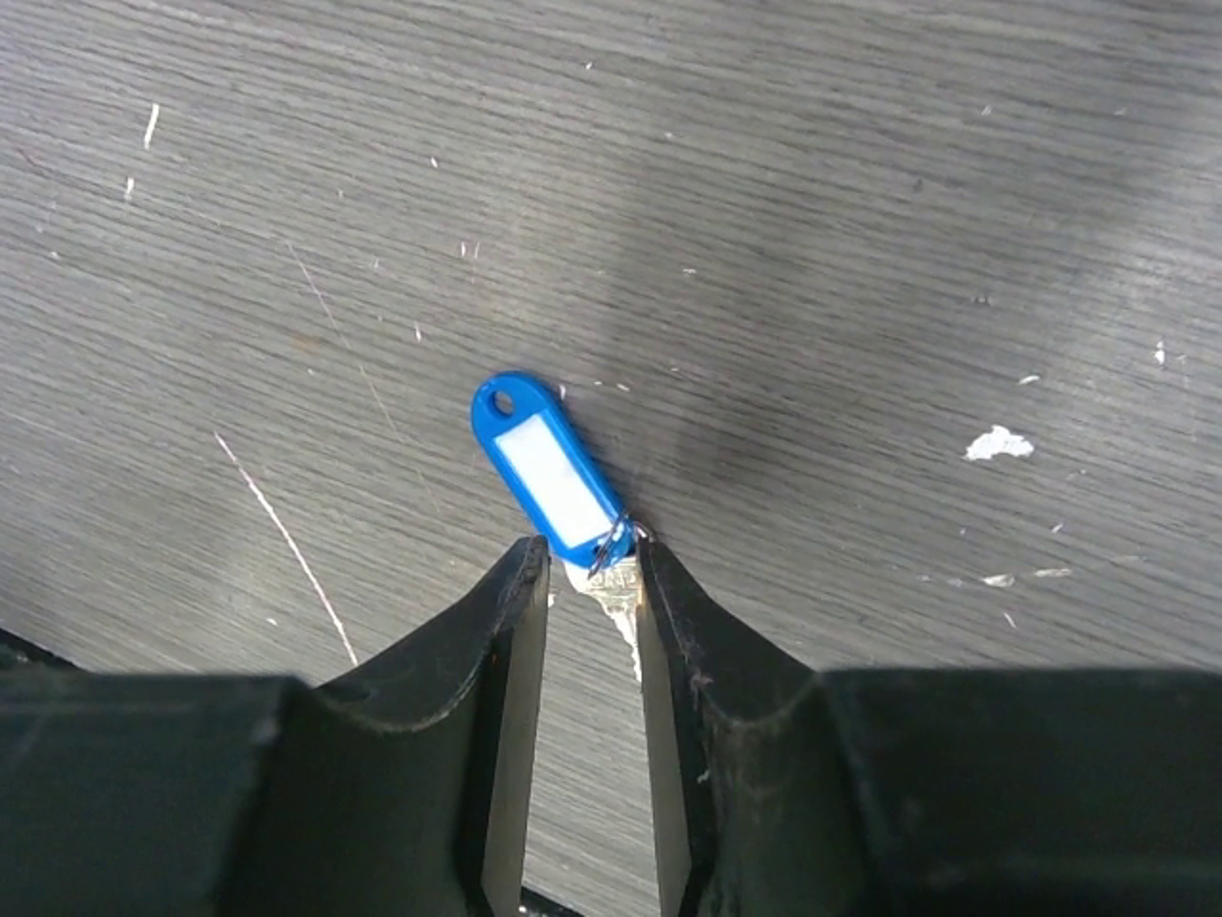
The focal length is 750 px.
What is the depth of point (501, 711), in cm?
8.6
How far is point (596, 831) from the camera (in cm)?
21.5
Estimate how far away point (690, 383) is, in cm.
14.7
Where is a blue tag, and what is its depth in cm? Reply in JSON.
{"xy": [520, 425], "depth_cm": 15.9}
